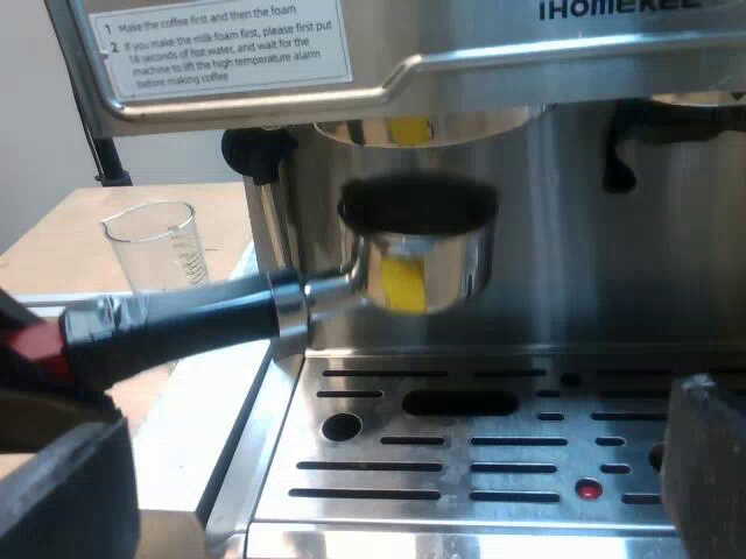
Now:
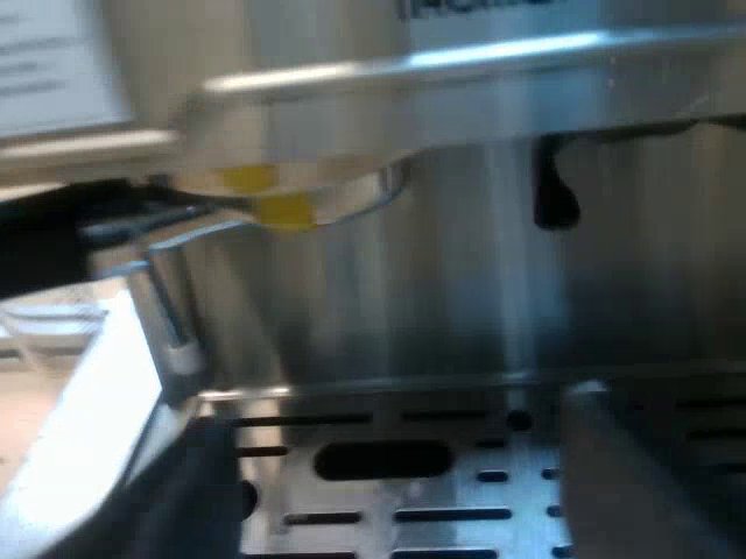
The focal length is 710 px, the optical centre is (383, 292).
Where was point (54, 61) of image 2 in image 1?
[321, 38]
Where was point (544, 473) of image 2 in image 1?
[593, 415]
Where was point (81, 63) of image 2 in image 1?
[338, 41]
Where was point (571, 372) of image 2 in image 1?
[614, 345]
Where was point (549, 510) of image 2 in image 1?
[598, 440]
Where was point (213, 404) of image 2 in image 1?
[312, 360]
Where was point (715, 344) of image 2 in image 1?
[734, 326]
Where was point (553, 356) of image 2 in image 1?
[598, 332]
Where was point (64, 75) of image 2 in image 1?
[325, 48]
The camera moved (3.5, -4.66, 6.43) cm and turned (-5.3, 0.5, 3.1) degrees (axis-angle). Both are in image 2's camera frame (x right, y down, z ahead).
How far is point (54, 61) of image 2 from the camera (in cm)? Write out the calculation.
Match in image 1: (321, 38)
Lens distortion: small
Corrected for the turn = (321, 38) rotated by (5.3, -0.5, -3.1) degrees = (296, -35)
Disparity in x = 296 - 54 = 242 px
Pixels from centre = 296 - 383 = -87 px
Depth = (focal length * move right - pixels from centre * move ahead) / disparity = (710 * 3.5 - (-87) * 6.43) / 242 = (2485 - (-559.41)) / 242 = 3044.41 / 242 = 12.6 cm
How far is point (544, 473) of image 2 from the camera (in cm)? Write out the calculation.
Match in image 1: (593, 415)
Lens distortion: small
Corrected for the turn = (593, 415) rotated by (5.3, -0.5, -3.1) degrees = (589, 337)
Disparity in y = 337 - 473 = -136 px
Pixels from centre = 337 - 292 = 45 px
Depth = (focal length * move down - pixels from centre * move ahead) / disparity = (710 * (-4.66) - 45 * 6.43) / (-136) = (-3308.6 - 289.35) / (-136) = -3597.95 / (-136) = 26.5 cm
